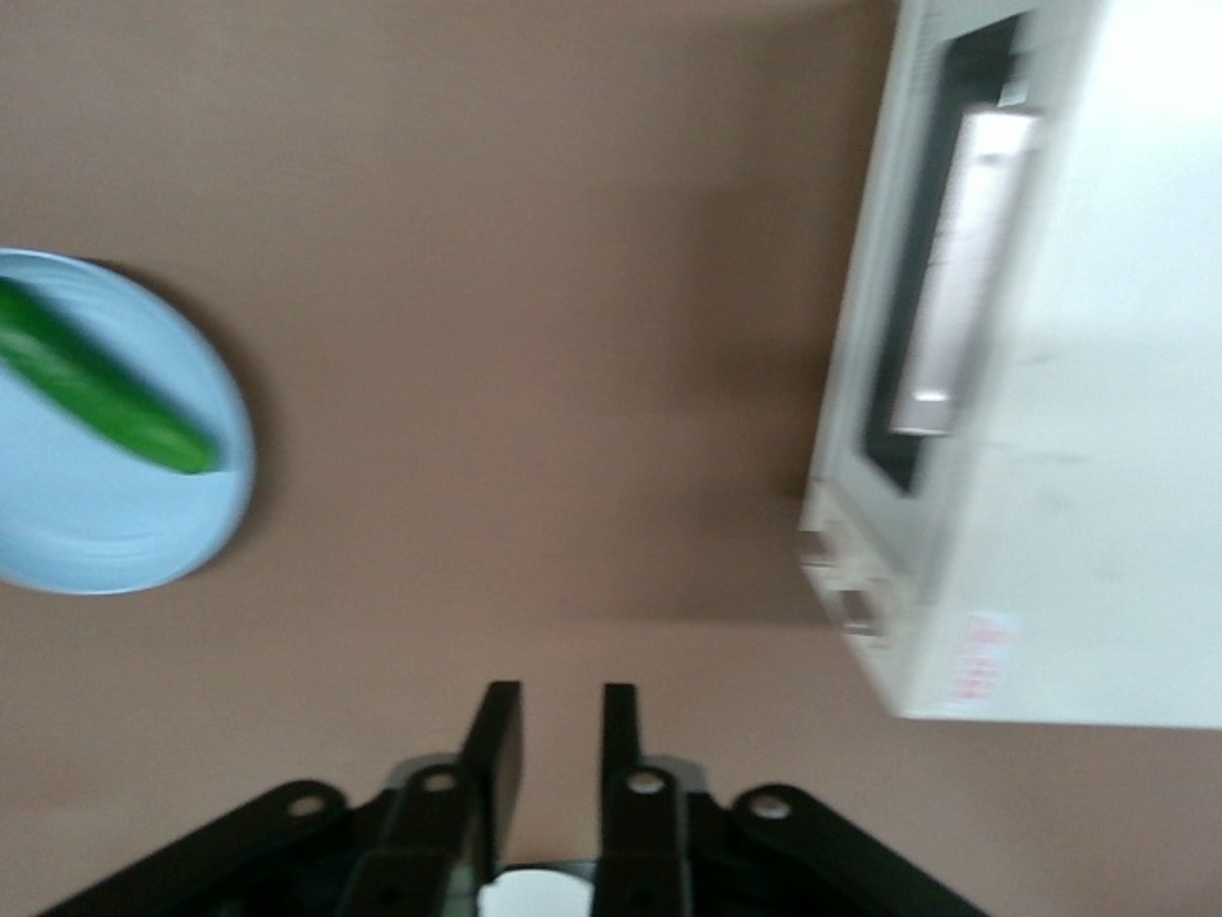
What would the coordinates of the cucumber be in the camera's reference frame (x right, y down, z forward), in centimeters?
(-33.4, -6.5, 42.4)
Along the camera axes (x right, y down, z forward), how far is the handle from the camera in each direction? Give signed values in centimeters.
(14.7, -12.7, 28.5)
